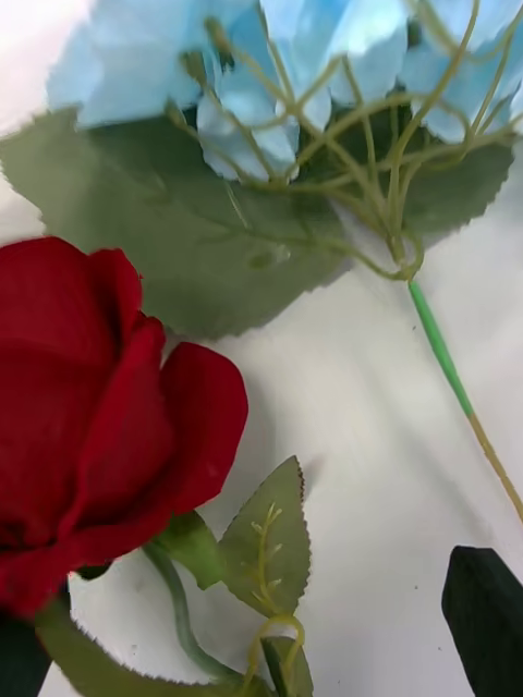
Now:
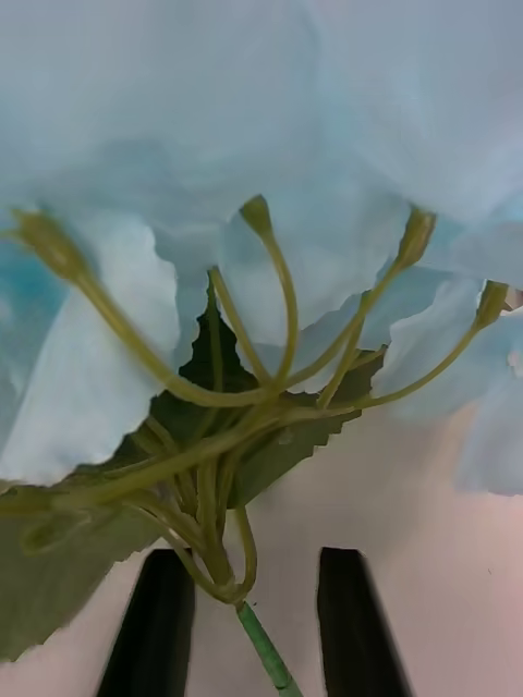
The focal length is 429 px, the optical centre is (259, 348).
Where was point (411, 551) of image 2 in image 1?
out of view
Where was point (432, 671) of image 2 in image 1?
out of view
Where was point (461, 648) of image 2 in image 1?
out of view
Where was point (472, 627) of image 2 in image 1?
out of view
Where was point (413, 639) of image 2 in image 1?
out of view
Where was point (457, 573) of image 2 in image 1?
out of view
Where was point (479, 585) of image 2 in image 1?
out of view
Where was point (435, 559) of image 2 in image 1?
out of view
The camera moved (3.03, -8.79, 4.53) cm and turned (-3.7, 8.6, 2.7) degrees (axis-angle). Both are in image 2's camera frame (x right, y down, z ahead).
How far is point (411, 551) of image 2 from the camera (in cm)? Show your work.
Same point in image 1: out of view, so can't triangulate
Depth ≈ 12.6 cm
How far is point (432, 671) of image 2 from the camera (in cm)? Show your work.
Same point in image 1: out of view, so can't triangulate
Depth ≈ 12.6 cm
